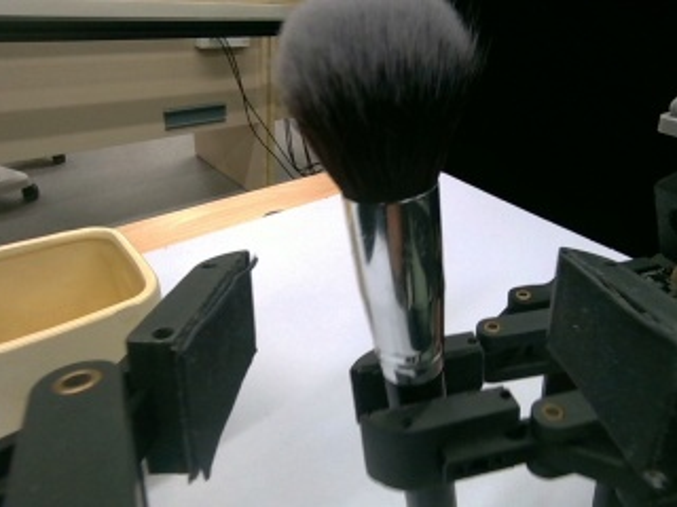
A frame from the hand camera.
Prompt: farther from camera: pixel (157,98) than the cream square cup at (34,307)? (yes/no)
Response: yes

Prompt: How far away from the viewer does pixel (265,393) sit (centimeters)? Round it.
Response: 31 centimeters

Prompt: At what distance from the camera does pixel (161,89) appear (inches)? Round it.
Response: 55 inches

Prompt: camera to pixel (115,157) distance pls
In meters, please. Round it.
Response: 2.11 meters

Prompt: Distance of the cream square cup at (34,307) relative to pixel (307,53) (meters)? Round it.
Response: 0.26 meters

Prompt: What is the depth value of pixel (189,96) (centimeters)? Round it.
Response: 147 centimeters

